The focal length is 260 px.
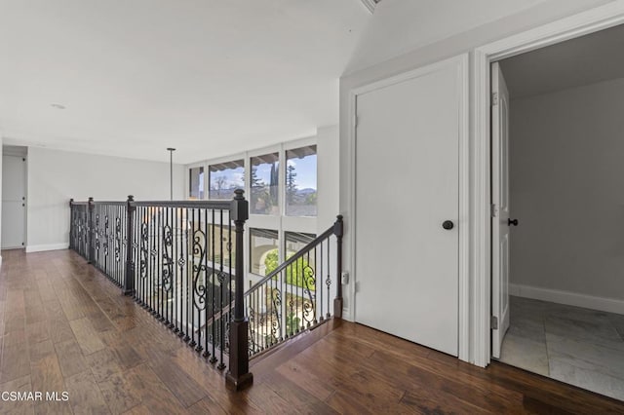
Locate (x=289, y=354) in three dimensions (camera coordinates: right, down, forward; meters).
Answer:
(-0.16, 1.00, 1.78)

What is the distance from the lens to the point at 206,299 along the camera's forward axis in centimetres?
171

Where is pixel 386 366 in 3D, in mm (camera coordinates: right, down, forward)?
(470, 1006, 1646)

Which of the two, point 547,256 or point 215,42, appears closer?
point 215,42

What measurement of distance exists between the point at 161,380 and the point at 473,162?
2.28m

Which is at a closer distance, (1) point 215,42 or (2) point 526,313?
(1) point 215,42

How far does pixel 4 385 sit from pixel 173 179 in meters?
6.61

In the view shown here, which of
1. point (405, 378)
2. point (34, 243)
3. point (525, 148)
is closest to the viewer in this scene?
point (405, 378)

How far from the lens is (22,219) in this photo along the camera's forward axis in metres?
5.48

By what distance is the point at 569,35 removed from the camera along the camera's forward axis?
4.76ft

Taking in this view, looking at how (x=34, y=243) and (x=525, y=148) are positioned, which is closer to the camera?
(x=525, y=148)

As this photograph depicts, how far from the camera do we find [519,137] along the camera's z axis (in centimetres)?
298

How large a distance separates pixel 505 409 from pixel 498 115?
170cm

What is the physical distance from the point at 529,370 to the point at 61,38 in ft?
12.6

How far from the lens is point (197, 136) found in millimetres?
4574

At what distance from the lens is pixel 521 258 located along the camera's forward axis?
294 centimetres

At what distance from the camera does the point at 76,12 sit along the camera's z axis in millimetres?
1645

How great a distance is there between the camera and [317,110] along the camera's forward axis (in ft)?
11.0

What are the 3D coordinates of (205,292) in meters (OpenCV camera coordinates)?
(-0.71, 0.57, 1.74)

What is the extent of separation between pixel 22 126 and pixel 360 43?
4.97 meters

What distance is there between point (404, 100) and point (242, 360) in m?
2.06

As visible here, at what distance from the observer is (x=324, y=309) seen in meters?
3.90

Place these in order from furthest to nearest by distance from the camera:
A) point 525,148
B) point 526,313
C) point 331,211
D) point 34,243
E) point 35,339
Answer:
point 34,243 > point 331,211 > point 525,148 > point 526,313 > point 35,339
